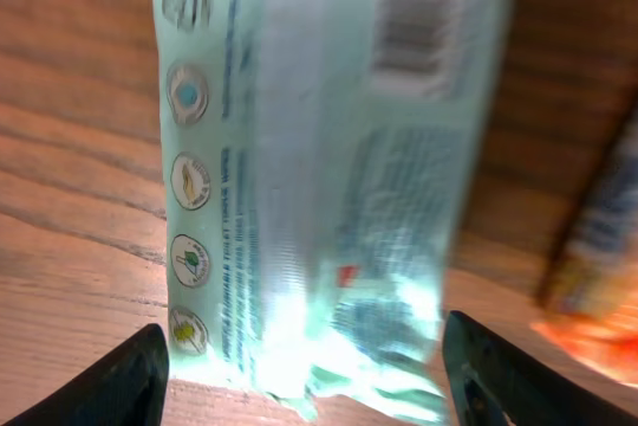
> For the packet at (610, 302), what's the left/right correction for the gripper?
77 mm to the right
